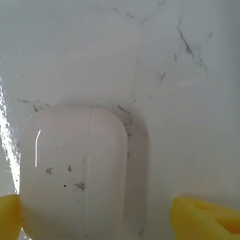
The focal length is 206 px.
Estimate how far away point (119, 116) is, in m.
0.094
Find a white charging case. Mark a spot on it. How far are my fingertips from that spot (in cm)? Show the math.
Where the fingertips would meet: at (97, 204), depth ≈ 9.3 cm
White charging case: at (73, 174), depth ≈ 7.7 cm
Ahead = object depth - fingertip depth = 7.7 - 9.3 = -1.6 cm
Right of the fingertips ≈ -0.9 cm
Down from the fingertips ≈ -1.7 cm
Straight-line distance = √(ahead² + right² + down²) = √((-1.6)² + (-0.9)² + (-1.7)²) = 2.5 cm
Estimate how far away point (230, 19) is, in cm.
8.7
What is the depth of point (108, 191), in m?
0.079
